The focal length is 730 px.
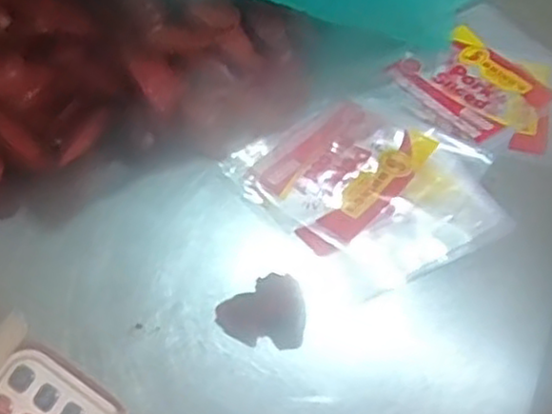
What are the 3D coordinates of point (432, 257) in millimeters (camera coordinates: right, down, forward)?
(123, 39, 588)

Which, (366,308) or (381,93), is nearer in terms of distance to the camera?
(366,308)

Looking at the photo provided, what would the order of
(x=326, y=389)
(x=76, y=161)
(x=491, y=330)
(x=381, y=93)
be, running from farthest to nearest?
(x=381, y=93), (x=76, y=161), (x=491, y=330), (x=326, y=389)

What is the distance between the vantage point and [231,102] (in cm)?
69.1

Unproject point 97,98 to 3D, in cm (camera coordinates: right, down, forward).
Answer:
(-16.2, -9.8, 65.3)

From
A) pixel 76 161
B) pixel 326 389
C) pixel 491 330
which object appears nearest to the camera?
pixel 326 389

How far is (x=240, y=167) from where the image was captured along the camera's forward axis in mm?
646

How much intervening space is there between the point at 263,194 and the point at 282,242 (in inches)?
2.21

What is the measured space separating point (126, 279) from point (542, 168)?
38.3cm

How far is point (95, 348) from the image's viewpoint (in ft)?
1.734

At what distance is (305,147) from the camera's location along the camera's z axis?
668 mm

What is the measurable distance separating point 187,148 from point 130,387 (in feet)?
0.771

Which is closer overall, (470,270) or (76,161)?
(470,270)

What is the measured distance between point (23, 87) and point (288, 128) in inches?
9.62

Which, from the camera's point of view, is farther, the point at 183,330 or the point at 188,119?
the point at 188,119

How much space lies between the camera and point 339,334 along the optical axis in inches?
21.36

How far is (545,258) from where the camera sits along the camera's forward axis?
0.628 m

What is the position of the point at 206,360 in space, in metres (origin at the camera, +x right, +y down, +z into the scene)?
(-0.050, 0.109, 0.526)

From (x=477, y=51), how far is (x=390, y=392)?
43.6 centimetres

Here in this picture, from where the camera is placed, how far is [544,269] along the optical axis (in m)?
0.626

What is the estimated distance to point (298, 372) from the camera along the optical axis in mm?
522

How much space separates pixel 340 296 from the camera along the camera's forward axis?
56.2 centimetres

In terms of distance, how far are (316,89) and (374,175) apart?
14.2 cm
